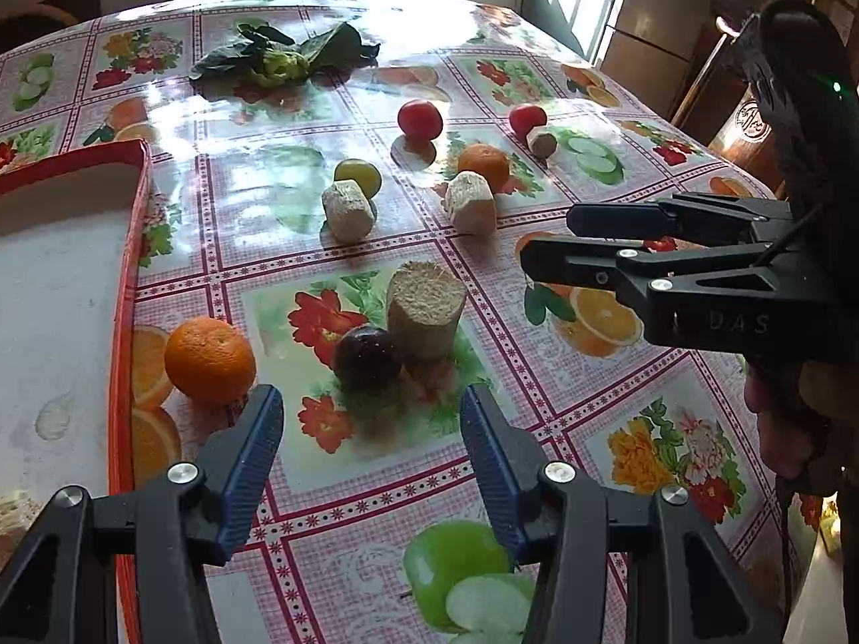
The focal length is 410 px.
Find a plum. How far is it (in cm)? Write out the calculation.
Pixel: (367, 357)
Edge pixels: (334, 374), (396, 349)
Size in the image = sqrt((396 - 334)**2 + (374 - 349)**2) = 67 px
Physical size ~ 2.6 cm
Depth = focal length * physical size / size in the image = 410 * 2.6 / 67 = 15.9 cm
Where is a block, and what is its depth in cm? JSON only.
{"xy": [424, 311], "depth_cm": 16.2}
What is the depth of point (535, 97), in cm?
37.3
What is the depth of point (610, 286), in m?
0.131
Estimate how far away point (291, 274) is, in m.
0.201
